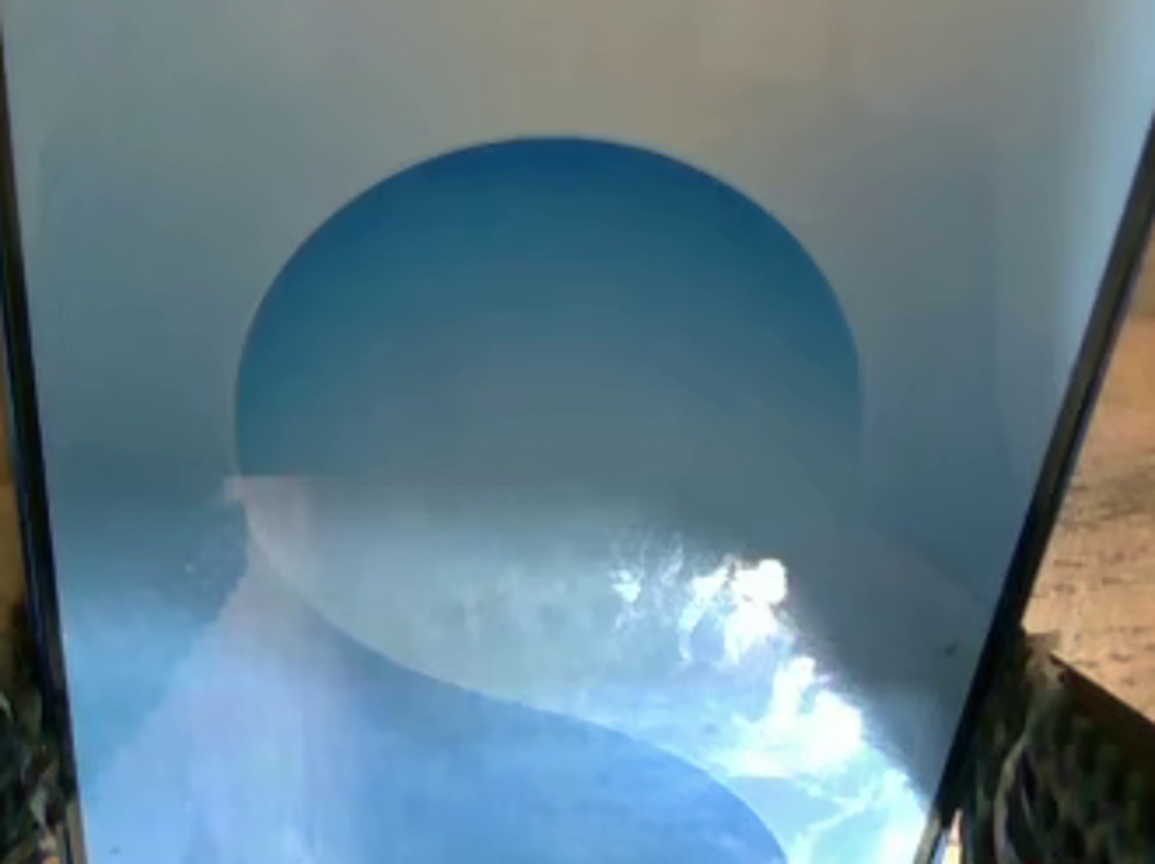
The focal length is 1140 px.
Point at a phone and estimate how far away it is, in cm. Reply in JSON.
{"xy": [596, 29], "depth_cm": 6.8}
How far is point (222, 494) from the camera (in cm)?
8.0
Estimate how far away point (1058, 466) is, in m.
0.082
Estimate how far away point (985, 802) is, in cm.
9.6
